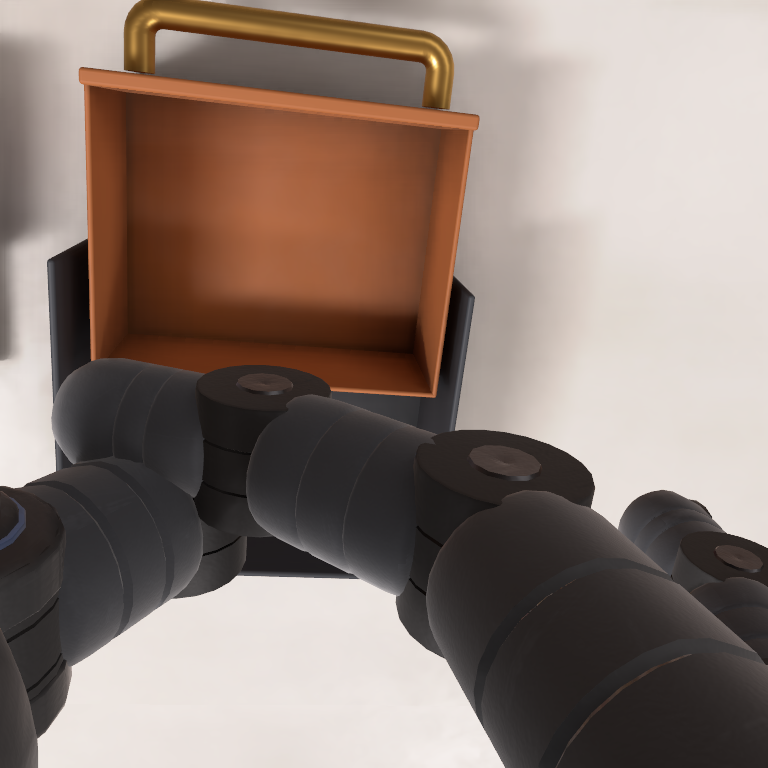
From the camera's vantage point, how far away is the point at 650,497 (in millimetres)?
165

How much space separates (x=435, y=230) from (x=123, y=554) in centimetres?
37.8

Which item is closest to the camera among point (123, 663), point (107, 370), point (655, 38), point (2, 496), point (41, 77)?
point (2, 496)

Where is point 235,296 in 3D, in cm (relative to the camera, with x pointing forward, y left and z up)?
(47.7, 9.8, 5.8)

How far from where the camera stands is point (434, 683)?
24.34 inches

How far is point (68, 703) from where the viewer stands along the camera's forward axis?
0.584 metres

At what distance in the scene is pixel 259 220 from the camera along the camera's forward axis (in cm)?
46.2

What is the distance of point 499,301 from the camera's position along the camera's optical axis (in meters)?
0.510

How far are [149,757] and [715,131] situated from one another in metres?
0.656

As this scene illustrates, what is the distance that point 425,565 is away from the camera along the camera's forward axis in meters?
0.090

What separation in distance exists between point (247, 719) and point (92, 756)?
13.2 cm

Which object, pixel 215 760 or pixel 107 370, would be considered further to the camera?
pixel 215 760

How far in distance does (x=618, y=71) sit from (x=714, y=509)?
1.144 feet

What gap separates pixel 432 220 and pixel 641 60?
17.0cm

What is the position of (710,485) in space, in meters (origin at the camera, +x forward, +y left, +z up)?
(0.581, -0.263, -0.082)

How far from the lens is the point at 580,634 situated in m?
0.064

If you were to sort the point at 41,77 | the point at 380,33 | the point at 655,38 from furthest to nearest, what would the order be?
the point at 655,38 > the point at 41,77 > the point at 380,33

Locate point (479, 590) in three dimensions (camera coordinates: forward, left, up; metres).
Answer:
(0.075, -0.010, -0.021)

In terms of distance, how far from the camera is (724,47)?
18.44 inches

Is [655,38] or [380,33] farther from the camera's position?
[655,38]

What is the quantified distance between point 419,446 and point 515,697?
0.037 m

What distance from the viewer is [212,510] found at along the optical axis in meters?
0.112

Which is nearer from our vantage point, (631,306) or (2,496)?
(2,496)
